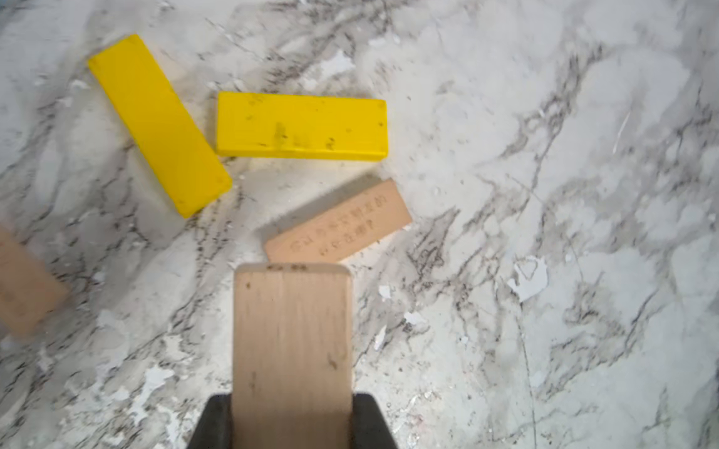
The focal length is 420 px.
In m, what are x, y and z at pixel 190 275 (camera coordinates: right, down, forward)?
(-0.087, 0.024, 0.206)

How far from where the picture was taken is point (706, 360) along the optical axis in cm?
28.4

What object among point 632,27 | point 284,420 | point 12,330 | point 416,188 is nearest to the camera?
point 284,420

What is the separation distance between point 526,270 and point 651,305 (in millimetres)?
76

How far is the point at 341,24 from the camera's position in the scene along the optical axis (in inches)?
9.43

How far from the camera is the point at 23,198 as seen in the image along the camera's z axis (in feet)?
0.606

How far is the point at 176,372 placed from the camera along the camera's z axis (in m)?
0.201

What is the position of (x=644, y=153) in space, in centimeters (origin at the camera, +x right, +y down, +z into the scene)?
(16.7, -4.3, 28.8)

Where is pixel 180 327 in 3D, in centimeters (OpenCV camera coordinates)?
(-9.0, 4.8, 20.3)

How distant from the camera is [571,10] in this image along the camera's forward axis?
0.932ft

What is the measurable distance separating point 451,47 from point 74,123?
21.8 cm

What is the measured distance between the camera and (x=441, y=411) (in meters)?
0.238

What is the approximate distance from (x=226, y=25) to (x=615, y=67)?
241 millimetres

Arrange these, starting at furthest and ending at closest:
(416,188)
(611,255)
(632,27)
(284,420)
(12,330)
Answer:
(632,27) > (611,255) > (416,188) > (12,330) > (284,420)

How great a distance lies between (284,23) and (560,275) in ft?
0.669

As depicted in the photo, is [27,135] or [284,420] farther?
[27,135]

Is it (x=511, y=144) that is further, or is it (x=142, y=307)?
(x=511, y=144)

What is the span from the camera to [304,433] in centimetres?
7.9

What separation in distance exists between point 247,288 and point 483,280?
193 millimetres

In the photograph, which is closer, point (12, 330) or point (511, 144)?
point (12, 330)

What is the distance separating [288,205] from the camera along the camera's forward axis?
223 mm

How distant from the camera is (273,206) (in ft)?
0.724

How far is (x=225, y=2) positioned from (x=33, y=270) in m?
0.166
